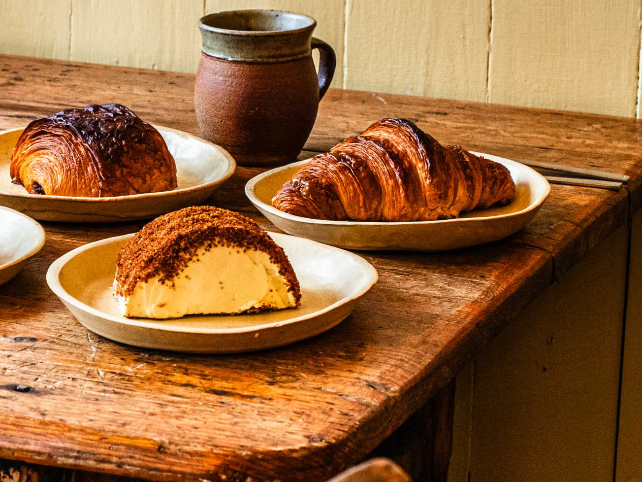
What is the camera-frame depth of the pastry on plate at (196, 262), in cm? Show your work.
Opposite edges: (114, 279), (293, 267)
Real size across the view ≈ 10.0 cm
Size in pixels = √((293 − 114)² + (279 − 267)²) = 179 px
Focal length ≈ 1760 px
Depth = focal length × real size / size in pixels = 1760 × 10.0 / 179 = 98.3 cm
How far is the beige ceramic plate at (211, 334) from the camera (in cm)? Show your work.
Opposite edges: (46, 282), (377, 277)
Real size across the view ≈ 18.8 cm
Size in pixels = √((377 − 46)² + (282 − 277)²) = 331 px
Depth = focal length × real size / size in pixels = 1760 × 18.8 / 331 = 100.0 cm
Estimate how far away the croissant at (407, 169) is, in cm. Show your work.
Opposite edges: (277, 194), (514, 193)
Real size across the view ≈ 15.3 cm
Size in pixels = √((514 − 277)² + (194 − 193)²) = 237 px
Depth = focal length × real size / size in pixels = 1760 × 15.3 / 237 = 113.6 cm
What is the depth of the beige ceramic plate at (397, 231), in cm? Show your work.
Opposite edges: (250, 203), (549, 193)
Real size across the view ≈ 19.0 cm
Size in pixels = √((549 − 250)² + (203 − 193)²) = 299 px
Depth = focal length × real size / size in pixels = 1760 × 19.0 / 299 = 111.8 cm
